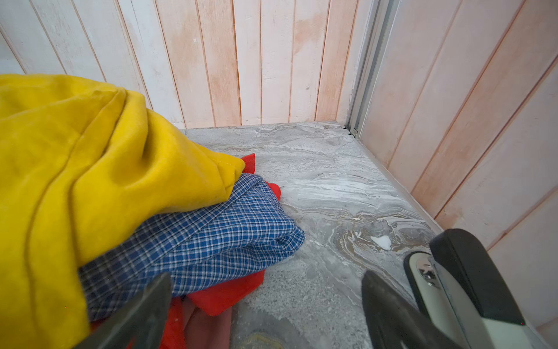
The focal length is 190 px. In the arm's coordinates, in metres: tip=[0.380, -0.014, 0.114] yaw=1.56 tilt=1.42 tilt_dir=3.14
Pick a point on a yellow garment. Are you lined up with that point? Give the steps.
Yellow garment: pixel (99, 166)
Where the gripper would land if it went straight down: below the image
Offset right in the image ≈ -0.087 m
Offset up in the image ≈ 0.040 m
Image right, in the arm's axes = (cos(yaw), sin(yaw)) = (cos(1.56), sin(1.56)) = (0.011, 1.000)
Image up, in the arm's axes = (-sin(yaw), cos(yaw)) = (-1.000, 0.011)
Move = offset right × image right + offset up × image up = -0.087 × (0.011, 1.000) + 0.040 × (-1.000, 0.011) = (-0.041, -0.087) m
Goal = tip + move = (0.380, -0.014) + (-0.041, -0.087) = (0.339, -0.101) m
Distance to move = √((-0.041)² + (-0.087)²) = 0.096 m
Lined up (within 0.02 m)? 0.096 ≥ 0.02, so no
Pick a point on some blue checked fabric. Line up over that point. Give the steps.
Blue checked fabric: pixel (214, 244)
Where the gripper would land if it went straight down: below the image
Offset right in the image ≈ -0.039 m
Offset up in the image ≈ 0.046 m
Image right, in the arm's axes = (cos(yaw), sin(yaw)) = (cos(1.56), sin(1.56)) = (0.011, 1.000)
Image up, in the arm's axes = (-sin(yaw), cos(yaw)) = (-1.000, 0.011)
Move = offset right × image right + offset up × image up = -0.039 × (0.011, 1.000) + 0.046 × (-1.000, 0.011) = (-0.046, -0.038) m
Goal = tip + move = (0.380, -0.014) + (-0.046, -0.038) = (0.334, -0.052) m
Distance to move = √((-0.046)² + (-0.038)²) = 0.060 m
Lined up before moving (within 0.02 m)? 0.060 ≥ 0.02, so no
